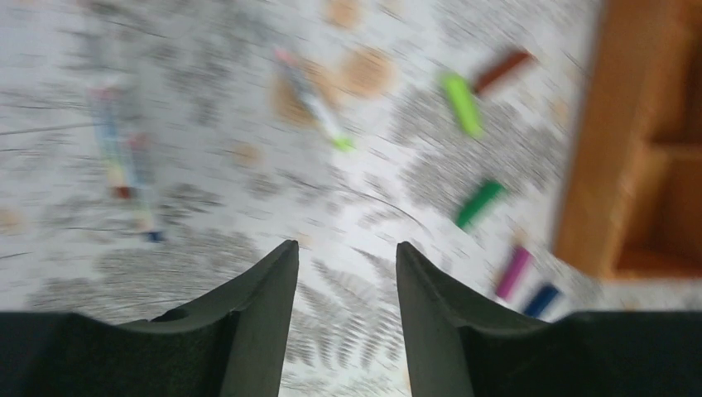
From the camera's view, does the uncapped pen near [314, 103] sit to the right or to the left of the orange compartment tray near [628, 141]?
Left

Advancing 8 inches: do the gripper fingertips stop short of the orange compartment tray near [628, 141]?
No

